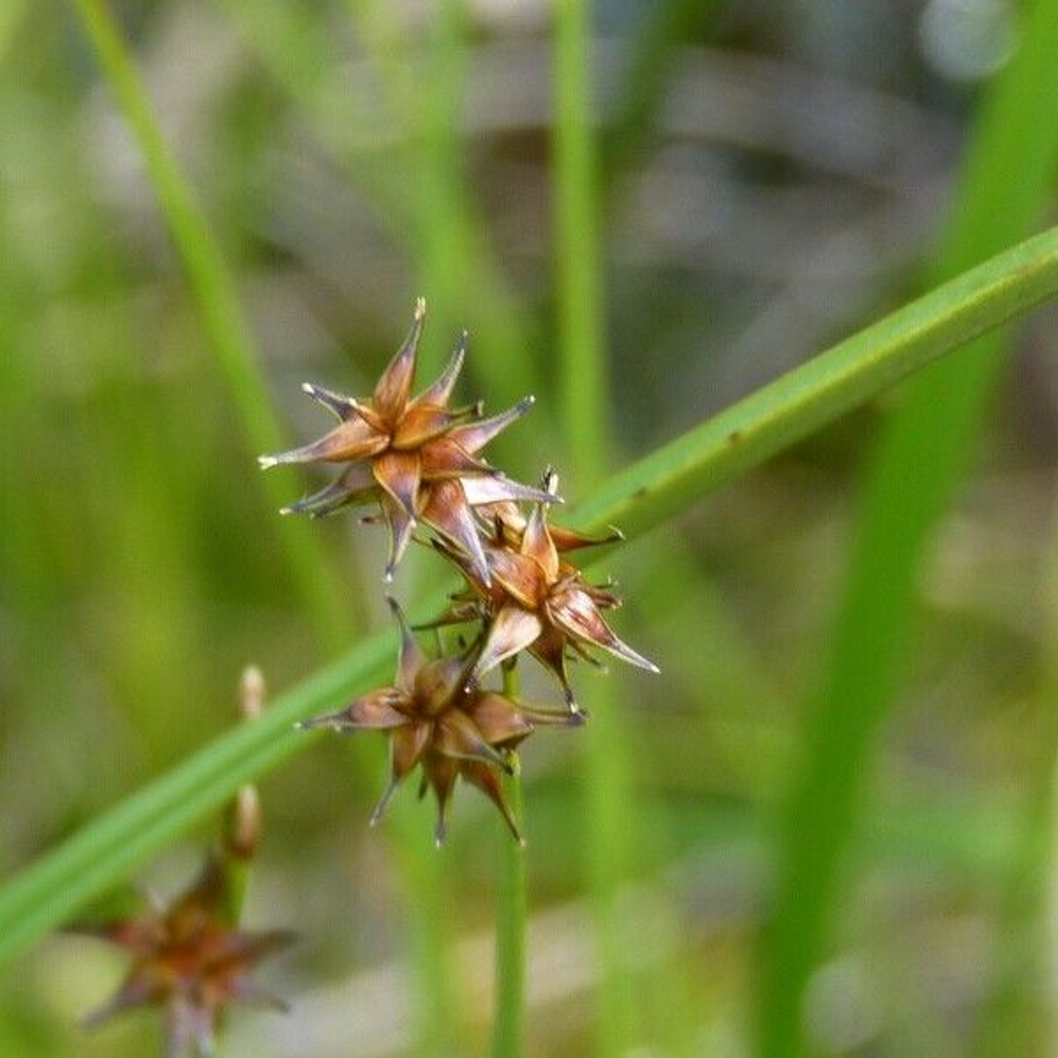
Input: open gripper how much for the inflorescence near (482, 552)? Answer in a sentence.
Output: The physical width of the inflorescence near (482, 552) comes out to 1.1cm.
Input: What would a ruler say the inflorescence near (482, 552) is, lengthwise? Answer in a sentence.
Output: From one end to the other, the inflorescence near (482, 552) is roughly 1.6cm.
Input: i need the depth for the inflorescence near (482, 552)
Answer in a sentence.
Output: The camera's distance to the inflorescence near (482, 552) comes out to 7.4cm.
